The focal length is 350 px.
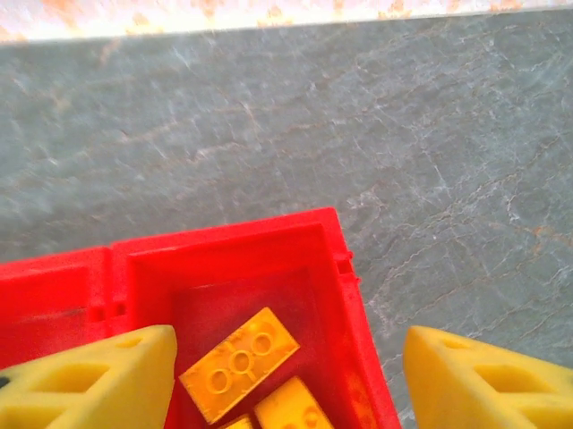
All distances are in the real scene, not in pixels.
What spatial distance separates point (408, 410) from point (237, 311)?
0.418 ft

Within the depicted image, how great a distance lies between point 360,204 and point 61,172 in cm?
24.4

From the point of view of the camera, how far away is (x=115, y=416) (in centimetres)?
6.4

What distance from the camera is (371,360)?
0.161 m

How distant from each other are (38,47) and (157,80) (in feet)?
0.416

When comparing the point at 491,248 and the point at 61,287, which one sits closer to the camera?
the point at 61,287

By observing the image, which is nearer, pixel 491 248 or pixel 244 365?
pixel 244 365

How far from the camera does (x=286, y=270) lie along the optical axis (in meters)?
0.248

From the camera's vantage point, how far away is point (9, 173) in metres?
0.279

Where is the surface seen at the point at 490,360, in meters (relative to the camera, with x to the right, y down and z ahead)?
(0.041, 0.030, 0.071)

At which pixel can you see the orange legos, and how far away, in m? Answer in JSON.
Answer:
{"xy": [240, 362], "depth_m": 0.203}

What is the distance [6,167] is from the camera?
281 millimetres

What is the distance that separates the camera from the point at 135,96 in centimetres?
31.8

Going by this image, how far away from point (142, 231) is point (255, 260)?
103mm

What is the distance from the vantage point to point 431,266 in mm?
263

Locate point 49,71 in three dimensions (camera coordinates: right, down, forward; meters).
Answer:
(-0.227, -0.133, 0.327)

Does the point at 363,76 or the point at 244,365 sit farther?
the point at 363,76

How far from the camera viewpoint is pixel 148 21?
367 millimetres
